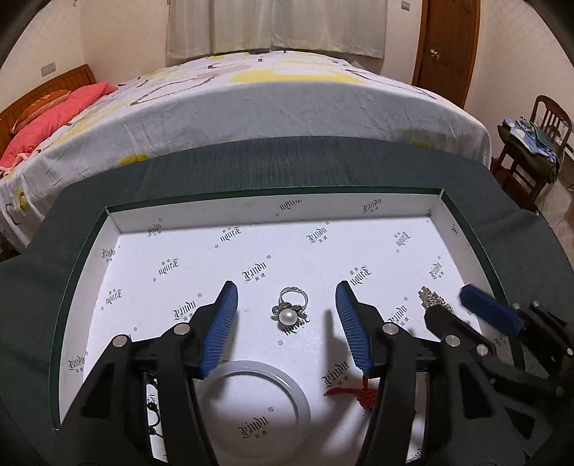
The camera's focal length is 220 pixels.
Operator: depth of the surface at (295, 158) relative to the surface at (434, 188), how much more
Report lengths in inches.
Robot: 4.6in
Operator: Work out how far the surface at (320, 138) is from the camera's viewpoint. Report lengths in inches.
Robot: 13.1in
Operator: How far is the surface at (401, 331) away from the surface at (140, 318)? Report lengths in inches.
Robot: 6.5in
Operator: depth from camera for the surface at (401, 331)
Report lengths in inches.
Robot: 2.8in
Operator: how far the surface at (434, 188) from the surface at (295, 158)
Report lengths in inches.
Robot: 7.3in
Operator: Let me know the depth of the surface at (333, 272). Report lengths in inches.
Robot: 6.2in
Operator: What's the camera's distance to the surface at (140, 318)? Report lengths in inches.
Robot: 5.0in
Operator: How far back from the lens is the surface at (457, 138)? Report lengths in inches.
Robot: 14.2in
